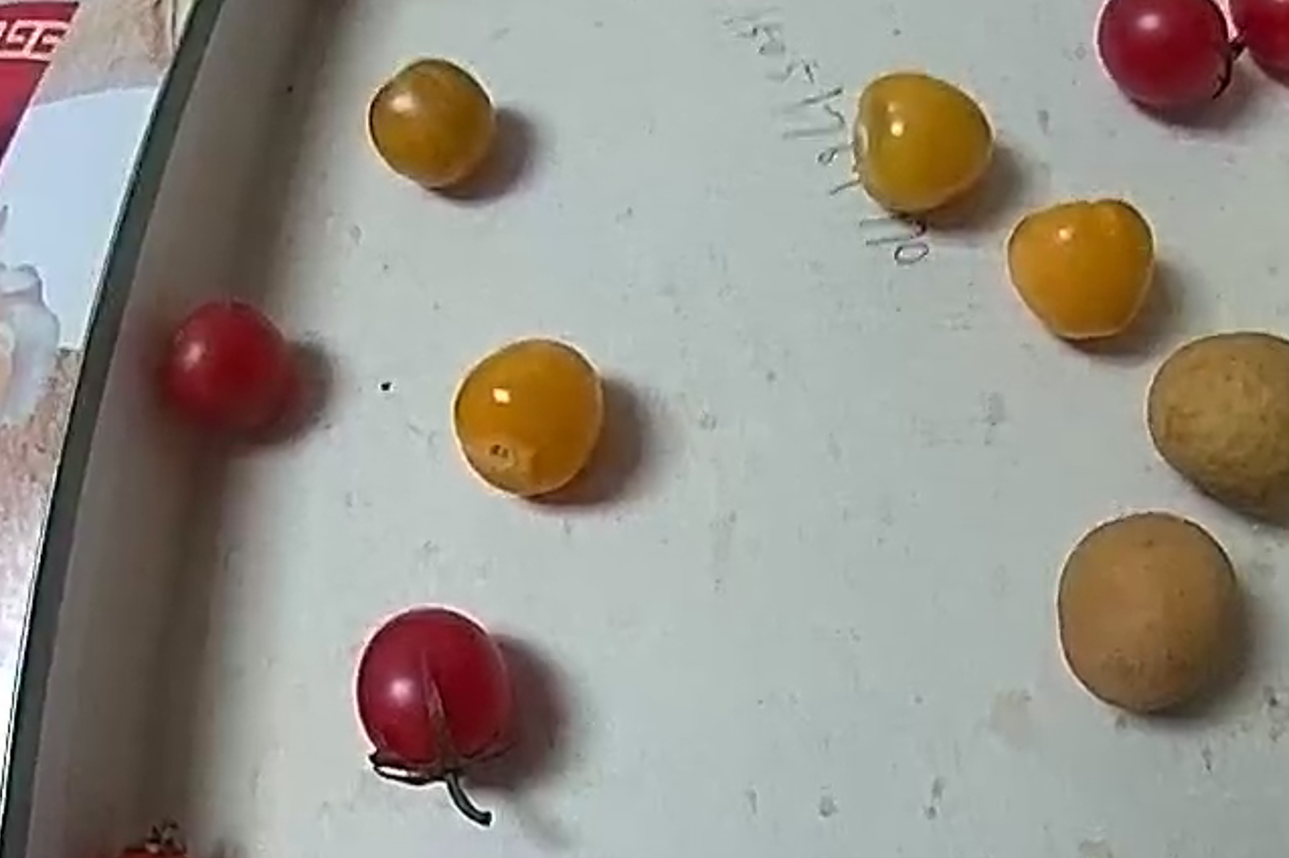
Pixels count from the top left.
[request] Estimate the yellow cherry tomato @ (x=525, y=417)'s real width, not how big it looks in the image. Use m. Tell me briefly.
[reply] Probably around 0.022 meters.
